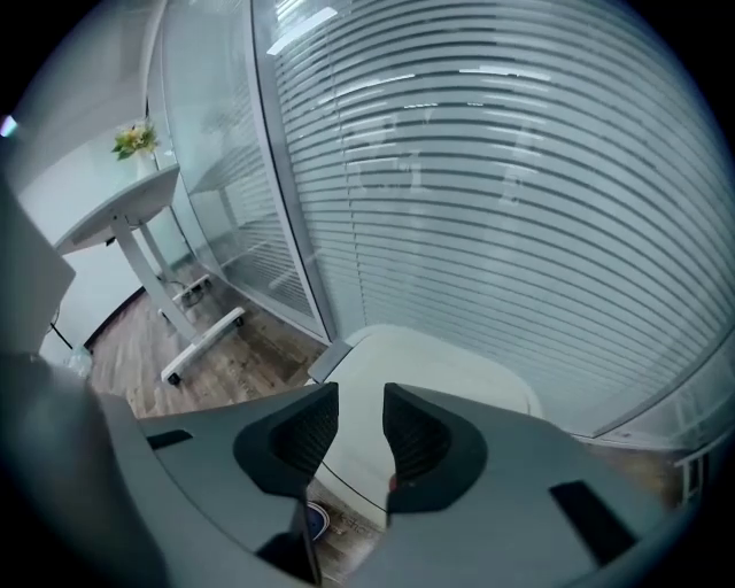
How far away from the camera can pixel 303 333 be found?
27.96 inches

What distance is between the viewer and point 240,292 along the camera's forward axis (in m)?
0.953

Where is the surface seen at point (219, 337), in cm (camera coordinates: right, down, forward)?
(-75.3, 22.6, 70.9)

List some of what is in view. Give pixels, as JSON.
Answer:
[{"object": "lid", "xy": [424, 368]}, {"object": "small plant", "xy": [137, 140]}]

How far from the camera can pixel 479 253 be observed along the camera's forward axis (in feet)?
0.744

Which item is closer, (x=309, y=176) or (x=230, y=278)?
(x=309, y=176)

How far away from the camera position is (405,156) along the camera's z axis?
0.200 metres

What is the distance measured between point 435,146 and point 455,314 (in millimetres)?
285

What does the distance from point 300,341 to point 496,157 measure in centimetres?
78.4

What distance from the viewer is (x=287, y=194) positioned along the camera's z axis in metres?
0.336

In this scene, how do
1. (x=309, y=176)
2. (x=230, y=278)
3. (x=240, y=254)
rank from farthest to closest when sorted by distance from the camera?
(x=230, y=278)
(x=240, y=254)
(x=309, y=176)

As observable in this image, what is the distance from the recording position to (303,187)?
0.330m

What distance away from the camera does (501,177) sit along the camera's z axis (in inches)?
6.02

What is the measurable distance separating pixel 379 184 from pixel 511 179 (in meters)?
0.185

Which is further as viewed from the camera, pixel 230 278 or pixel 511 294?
pixel 230 278

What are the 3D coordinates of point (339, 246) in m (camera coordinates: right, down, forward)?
(-0.066, -0.107, 0.389)

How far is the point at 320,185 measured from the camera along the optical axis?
305 mm

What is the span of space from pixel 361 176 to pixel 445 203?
14.2cm
